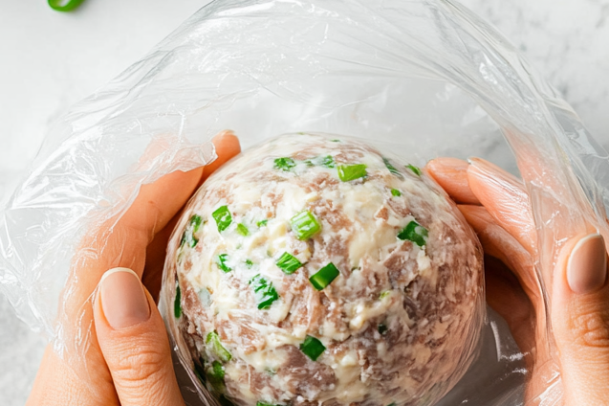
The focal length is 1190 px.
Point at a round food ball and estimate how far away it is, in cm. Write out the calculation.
Position in the image: (323, 291)
Edges: (177, 229), (475, 350)
Size in pixels = sqrt((475 - 177)^2 + (350 - 229)^2) = 322 px
True size ≈ 10.4 cm
Depth = focal length * true size / size in pixels = 1190 * 10.4 / 322 = 38.4 cm
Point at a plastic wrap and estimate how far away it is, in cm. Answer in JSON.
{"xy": [398, 100], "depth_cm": 46.1}
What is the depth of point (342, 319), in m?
0.37
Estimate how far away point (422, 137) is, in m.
0.47
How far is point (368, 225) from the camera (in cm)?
37.7
